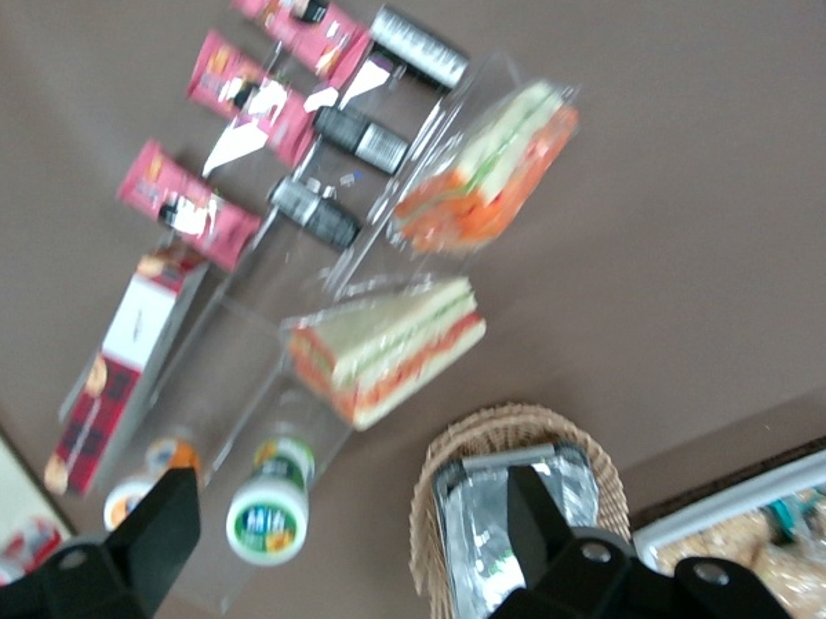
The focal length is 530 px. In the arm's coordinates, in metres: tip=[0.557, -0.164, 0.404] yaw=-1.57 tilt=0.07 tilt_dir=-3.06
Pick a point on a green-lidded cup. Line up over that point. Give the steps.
Green-lidded cup: at (270, 516)
Going straight down, the gripper lands at: (380, 262)
Error right in the picture ~ -0.075 m
Error up in the picture ~ -0.138 m
Picture right, in the arm's axes = (cos(yaw), sin(yaw)) = (cos(-1.57), sin(-1.57)) = (0.001, -1.000)
Picture up, in the arm's axes = (-sin(yaw), cos(yaw)) = (1.000, 0.001)
Move = error right * picture right + error up * picture up = -0.075 * (0.001, -1.000) + (-0.138) * (1.000, 0.001) = (-0.138, 0.075) m
New position = tip + move = (0.557, -0.164) + (-0.138, 0.075) = (0.419, -0.089) m
Distance to move = sqrt((-0.138)**2 + 0.075**2) = 0.157 m
Already lined up (within 0.02 m)? 0.157 >= 0.02, so no
